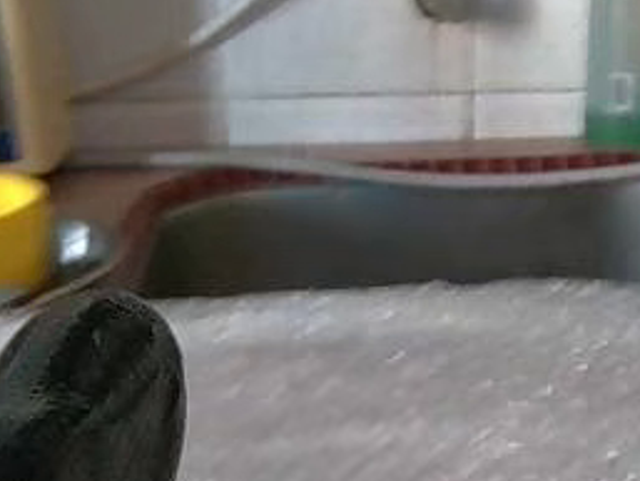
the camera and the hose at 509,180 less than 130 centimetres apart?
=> yes
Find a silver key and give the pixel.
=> not in this picture
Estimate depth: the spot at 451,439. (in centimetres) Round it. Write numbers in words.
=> twenty-nine centimetres
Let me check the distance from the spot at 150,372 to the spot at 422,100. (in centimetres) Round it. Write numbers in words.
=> seventy centimetres
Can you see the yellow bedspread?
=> no
